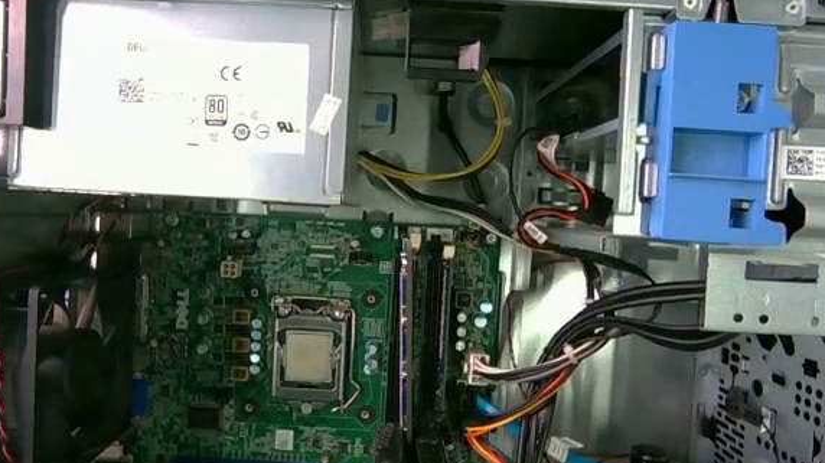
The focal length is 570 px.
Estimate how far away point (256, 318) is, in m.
0.366
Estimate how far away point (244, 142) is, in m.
0.223
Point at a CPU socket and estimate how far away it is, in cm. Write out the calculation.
Pixel: (312, 328)
Opposite edges: (313, 299), (313, 401)
Size in pixels = 401 − 299 = 102 px
Physical size ≈ 6.5 cm
Depth = focal length × physical size ÷ size in pixels = 570 × 6.5 ÷ 102 = 36.3 cm
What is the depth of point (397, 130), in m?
0.373
